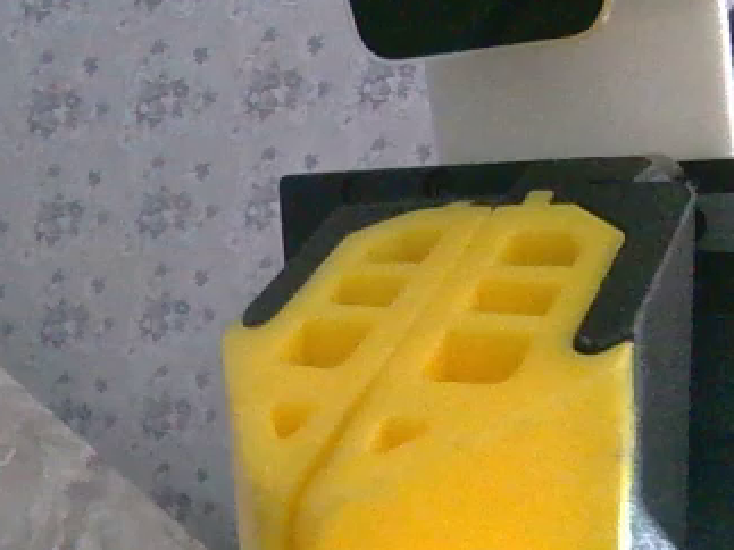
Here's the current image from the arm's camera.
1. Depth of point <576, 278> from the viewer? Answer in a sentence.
I'd say 10.0cm.
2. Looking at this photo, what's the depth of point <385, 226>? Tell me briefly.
Roughly 12.3cm from the viewpoint.
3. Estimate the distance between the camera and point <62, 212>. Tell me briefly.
About 68.4cm from the camera.
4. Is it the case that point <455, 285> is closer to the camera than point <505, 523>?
no
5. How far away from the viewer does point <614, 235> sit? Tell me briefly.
Looks like 10.6cm.
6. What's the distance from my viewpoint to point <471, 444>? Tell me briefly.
8.1cm.
